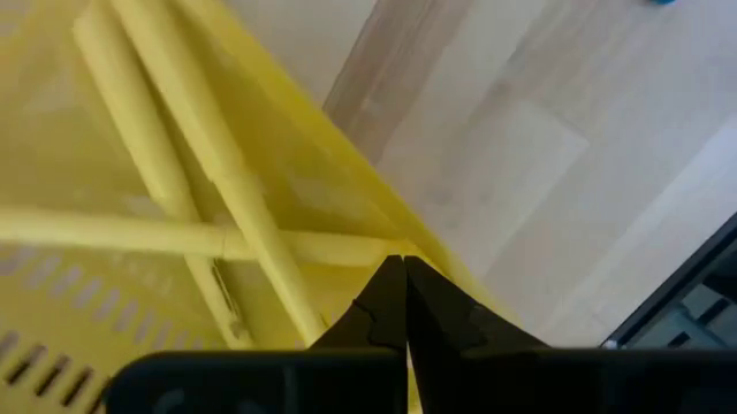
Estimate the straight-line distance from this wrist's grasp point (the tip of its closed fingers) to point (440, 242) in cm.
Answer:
4.2

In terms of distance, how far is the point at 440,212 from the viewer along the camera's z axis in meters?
0.146

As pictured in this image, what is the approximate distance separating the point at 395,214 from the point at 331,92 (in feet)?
0.157

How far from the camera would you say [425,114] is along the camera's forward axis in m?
0.127

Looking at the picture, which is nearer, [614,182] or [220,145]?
[220,145]

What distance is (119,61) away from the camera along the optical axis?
99 millimetres

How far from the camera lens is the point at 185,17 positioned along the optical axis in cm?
10.3

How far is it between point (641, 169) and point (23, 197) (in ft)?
0.734

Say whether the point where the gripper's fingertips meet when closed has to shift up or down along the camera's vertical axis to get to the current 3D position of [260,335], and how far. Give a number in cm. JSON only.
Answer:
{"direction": "down", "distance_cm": 3.0}

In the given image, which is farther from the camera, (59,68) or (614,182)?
(614,182)

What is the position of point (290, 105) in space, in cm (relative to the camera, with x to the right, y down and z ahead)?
(-2.5, -3.3, 11.8)

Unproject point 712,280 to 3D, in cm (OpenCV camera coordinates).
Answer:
(16.6, 3.4, 17.9)

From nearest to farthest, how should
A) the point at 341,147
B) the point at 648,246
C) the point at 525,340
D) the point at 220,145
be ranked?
the point at 525,340 < the point at 220,145 < the point at 341,147 < the point at 648,246

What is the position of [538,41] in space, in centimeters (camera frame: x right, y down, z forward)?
(5.5, -5.5, 12.1)

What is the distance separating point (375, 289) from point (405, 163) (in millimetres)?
63

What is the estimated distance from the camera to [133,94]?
10.2cm

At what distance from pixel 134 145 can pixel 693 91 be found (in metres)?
0.194

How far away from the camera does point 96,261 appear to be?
12.9cm

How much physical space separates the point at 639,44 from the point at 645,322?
144mm

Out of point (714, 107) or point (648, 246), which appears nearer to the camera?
point (714, 107)

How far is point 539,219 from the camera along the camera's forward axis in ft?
0.509

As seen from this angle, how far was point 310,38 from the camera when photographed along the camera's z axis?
0.110 metres

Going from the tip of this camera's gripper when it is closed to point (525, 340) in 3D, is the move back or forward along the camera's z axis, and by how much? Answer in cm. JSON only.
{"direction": "back", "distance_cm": 4.9}

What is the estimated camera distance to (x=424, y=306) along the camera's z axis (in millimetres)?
77

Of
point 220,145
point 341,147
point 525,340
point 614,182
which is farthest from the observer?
point 614,182

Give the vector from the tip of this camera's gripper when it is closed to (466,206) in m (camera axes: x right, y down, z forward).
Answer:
(0.027, -0.021, 0.037)
